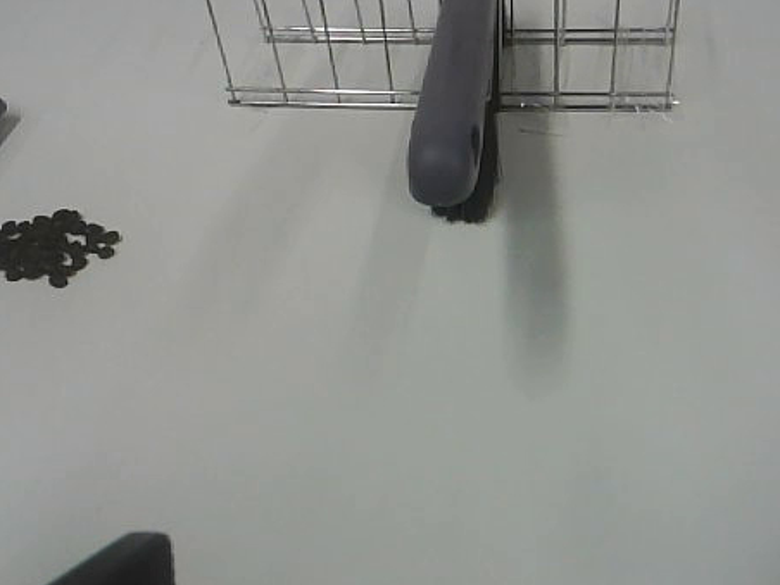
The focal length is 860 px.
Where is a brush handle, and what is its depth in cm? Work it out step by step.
Position in the image: (447, 130)
Edges: (422, 85), (487, 99)
Size in the image = sqrt((487 - 422)**2 + (99 - 85)**2) = 66 px
True size ~ 2.7 cm
Distance from the camera = focal length * true size / size in the image = 860 * 2.7 / 66 = 35.2 cm
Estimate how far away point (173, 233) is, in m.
0.512
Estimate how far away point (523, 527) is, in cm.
38.2
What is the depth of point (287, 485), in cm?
40.1
